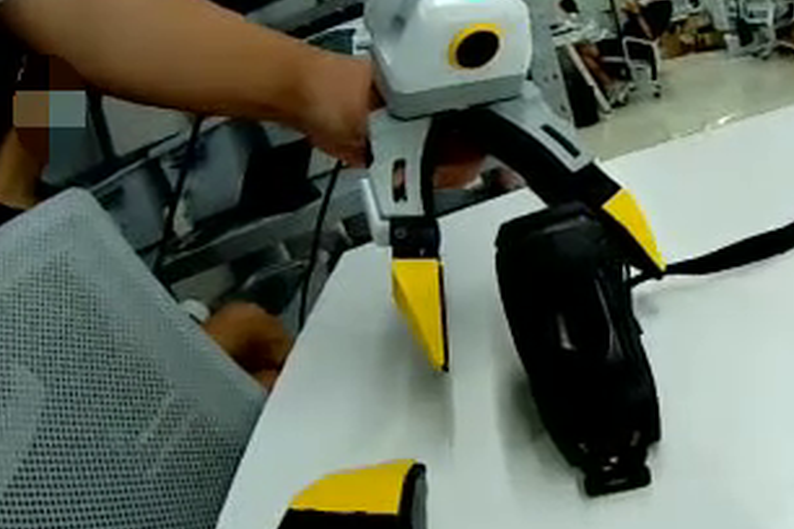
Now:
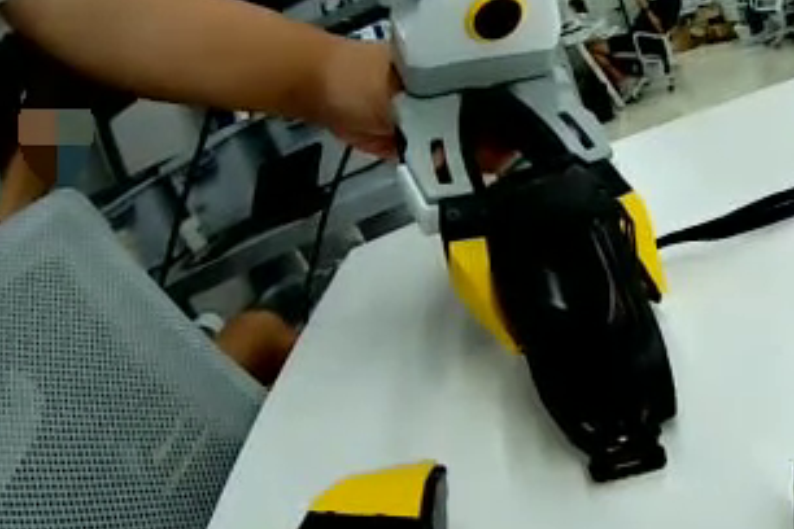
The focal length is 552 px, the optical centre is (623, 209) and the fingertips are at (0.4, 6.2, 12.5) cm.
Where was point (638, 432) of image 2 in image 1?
[627, 454]
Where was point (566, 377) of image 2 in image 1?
[564, 397]
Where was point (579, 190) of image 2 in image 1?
[586, 243]
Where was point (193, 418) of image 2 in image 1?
[196, 418]
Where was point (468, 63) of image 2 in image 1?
[447, 88]
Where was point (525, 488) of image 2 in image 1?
[521, 500]
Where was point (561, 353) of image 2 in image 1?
[560, 376]
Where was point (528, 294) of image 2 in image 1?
[536, 330]
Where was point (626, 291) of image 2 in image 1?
[622, 332]
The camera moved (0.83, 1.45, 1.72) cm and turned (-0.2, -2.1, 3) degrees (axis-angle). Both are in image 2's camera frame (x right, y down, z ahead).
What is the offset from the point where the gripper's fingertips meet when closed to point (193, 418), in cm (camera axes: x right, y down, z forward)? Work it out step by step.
In image 1: (196, 418)
Lens distortion: too large to triangulate
Depth by eye ≈ 21.9 cm
Right of the camera ≈ -23.8 cm
Down from the camera ≈ 11.6 cm
Offset = (right, down, depth) − fingertips = (-23.8, 11.6, 21.9) − (0.4, 6.2, 12.5) = (-24.2, 5.4, 9.4) cm
Between the fingers? no
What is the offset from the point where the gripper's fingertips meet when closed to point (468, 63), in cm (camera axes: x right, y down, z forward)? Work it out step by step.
In image 1: (447, 88)
Lens distortion: too large to triangulate
Depth by eye ≈ 23.3 cm
Right of the camera ≈ -6.9 cm
Down from the camera ≈ -6.5 cm
Offset = (right, down, depth) − fingertips = (-6.9, -6.5, 23.3) − (0.4, 6.2, 12.5) = (-7.3, -12.7, 10.8) cm
Between the fingers? no
